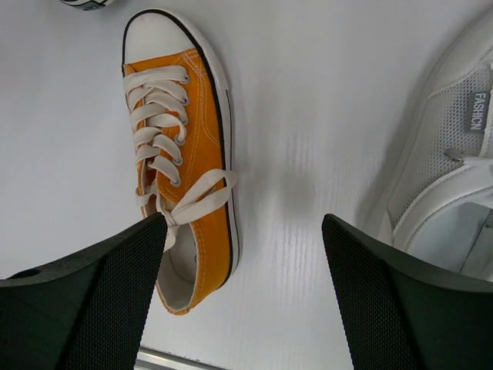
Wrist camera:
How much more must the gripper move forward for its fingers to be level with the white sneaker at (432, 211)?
Approximately 0.020 metres.
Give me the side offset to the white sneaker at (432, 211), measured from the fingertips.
About 0.113 metres right, I think.
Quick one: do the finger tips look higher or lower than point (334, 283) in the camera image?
The finger tips are higher in the camera image.
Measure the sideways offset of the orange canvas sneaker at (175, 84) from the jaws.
Close to 0.054 metres left.
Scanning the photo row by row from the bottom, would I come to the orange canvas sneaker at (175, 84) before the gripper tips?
No.
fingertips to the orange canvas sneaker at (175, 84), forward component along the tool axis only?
Roughly 0.125 metres.
